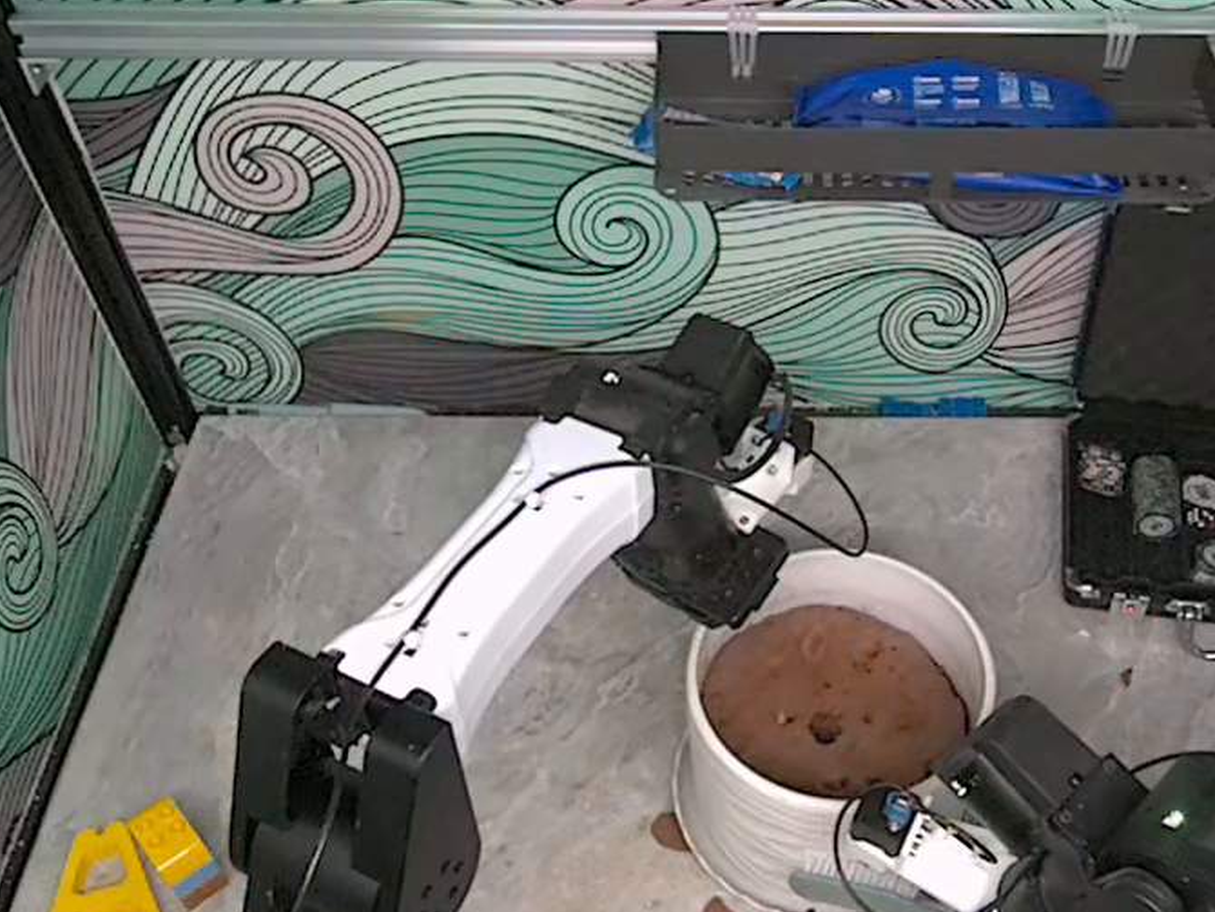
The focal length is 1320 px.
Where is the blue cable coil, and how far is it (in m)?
(934, 98), 0.939 m
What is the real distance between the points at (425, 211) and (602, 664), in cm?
41.3
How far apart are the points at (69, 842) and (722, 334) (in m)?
0.61
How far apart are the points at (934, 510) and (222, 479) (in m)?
0.64
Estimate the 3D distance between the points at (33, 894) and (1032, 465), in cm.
86.8
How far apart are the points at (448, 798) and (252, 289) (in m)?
0.77
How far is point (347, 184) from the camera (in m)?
1.09
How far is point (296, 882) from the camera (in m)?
0.56
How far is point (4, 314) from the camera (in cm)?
100.1
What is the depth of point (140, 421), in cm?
122.3
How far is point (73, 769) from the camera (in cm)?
99.4
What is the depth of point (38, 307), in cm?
103.8
